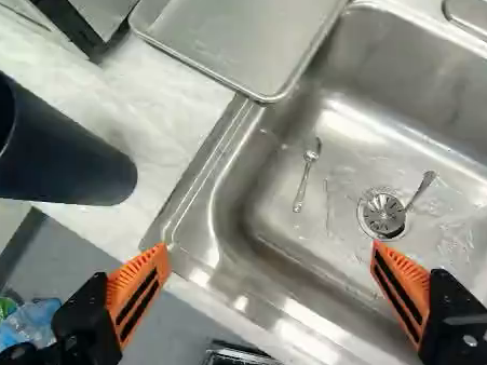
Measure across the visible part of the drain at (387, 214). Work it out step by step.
Physical span ≈ 9.3 cm
Opposite edges: (357, 214), (405, 214)
Apparent span = 405 − 357 = 48 px
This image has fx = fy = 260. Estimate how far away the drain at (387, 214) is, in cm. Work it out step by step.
Distance = focal length × physical span / apparent span = 260 × 9.3 / 48 = 50.4 cm
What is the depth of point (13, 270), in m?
1.169
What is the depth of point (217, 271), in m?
0.300
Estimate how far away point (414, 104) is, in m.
0.459
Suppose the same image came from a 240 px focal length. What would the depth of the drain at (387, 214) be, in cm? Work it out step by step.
Distance = focal length × physical span / apparent span = 240 × 9.3 / 48 = 46.5 cm
